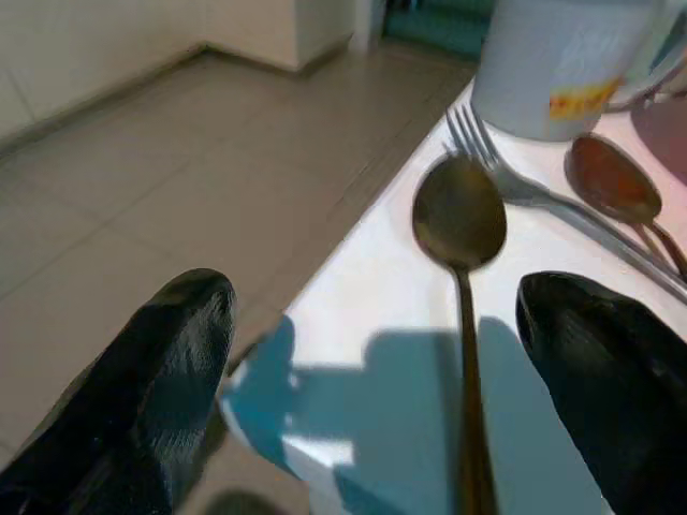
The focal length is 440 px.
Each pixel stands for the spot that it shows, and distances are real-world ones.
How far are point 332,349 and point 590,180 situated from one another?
158 mm

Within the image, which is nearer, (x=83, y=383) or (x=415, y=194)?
(x=83, y=383)

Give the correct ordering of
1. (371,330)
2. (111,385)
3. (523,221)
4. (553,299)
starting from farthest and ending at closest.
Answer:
(523,221), (371,330), (553,299), (111,385)

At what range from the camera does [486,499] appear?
0.397 ft

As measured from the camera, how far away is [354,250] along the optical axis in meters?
0.19

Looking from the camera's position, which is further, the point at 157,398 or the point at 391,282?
the point at 391,282

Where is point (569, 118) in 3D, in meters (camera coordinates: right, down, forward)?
(0.115, -0.070, 0.225)

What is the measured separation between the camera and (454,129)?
26.1 centimetres

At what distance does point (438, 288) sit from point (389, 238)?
33 mm

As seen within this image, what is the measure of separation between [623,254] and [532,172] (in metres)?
0.06

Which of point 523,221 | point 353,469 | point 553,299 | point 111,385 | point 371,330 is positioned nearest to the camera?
point 111,385

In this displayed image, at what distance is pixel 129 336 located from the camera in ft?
0.23

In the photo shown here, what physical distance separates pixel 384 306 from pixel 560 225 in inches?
3.84

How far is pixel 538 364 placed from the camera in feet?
0.31

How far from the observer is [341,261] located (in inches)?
7.26

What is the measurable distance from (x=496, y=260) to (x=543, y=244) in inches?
1.03

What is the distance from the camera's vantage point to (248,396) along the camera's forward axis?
0.14 metres

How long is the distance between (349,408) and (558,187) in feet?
0.51

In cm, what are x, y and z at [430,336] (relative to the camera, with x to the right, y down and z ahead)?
(3.1, 3.0, 15.8)

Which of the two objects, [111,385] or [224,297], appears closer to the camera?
[111,385]

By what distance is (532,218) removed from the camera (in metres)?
0.21

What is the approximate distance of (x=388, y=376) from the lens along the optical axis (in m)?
0.15

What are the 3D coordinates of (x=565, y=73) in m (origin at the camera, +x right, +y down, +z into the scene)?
(0.106, -0.087, 0.211)
